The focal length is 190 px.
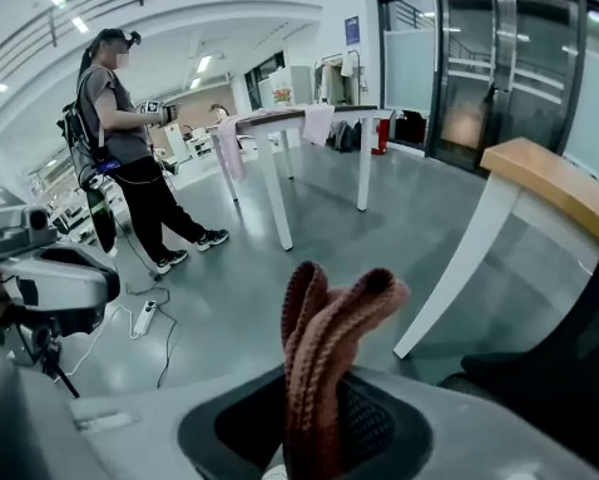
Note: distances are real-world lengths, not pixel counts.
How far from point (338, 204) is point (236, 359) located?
1338mm

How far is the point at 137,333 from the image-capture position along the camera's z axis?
85.4cm

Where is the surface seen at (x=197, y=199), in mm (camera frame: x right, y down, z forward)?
(-1289, -534, 2282)

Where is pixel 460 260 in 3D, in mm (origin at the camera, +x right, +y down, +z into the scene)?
(305, 28, 291)

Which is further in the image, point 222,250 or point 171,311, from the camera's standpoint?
point 222,250

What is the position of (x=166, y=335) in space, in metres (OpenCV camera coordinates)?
(-0.754, 0.500, 0.852)

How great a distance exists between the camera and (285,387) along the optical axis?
7.6 cm

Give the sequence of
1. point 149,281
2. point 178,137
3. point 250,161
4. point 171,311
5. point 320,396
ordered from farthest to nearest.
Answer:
1. point 178,137
2. point 250,161
3. point 149,281
4. point 171,311
5. point 320,396

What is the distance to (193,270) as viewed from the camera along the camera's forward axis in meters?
1.24

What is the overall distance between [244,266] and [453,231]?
57.89 inches

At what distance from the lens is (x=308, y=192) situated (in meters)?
1.85

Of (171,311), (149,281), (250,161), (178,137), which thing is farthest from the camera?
(178,137)

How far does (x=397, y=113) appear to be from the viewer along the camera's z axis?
8.528 ft

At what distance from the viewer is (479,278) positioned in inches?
31.77

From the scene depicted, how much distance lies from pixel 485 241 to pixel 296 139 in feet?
12.41

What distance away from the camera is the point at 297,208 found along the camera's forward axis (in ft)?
5.33

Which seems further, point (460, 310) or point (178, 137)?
point (178, 137)

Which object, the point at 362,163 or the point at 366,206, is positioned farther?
the point at 366,206

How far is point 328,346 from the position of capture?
3.03 inches

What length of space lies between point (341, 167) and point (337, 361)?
96.41 inches

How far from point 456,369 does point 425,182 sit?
5.990 feet

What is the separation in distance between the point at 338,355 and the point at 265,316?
882 millimetres

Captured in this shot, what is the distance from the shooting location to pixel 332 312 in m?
0.09
